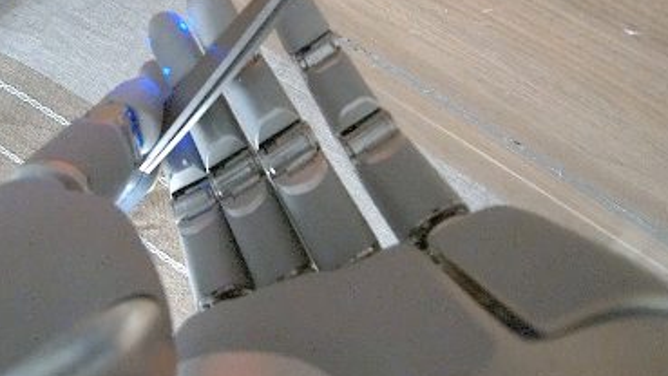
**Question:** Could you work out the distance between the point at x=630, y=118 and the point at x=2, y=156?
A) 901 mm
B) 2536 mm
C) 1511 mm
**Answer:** A

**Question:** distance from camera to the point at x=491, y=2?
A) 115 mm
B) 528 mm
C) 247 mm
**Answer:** C

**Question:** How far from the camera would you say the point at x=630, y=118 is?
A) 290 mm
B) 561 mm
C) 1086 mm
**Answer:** A

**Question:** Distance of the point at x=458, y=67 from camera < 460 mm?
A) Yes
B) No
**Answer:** A

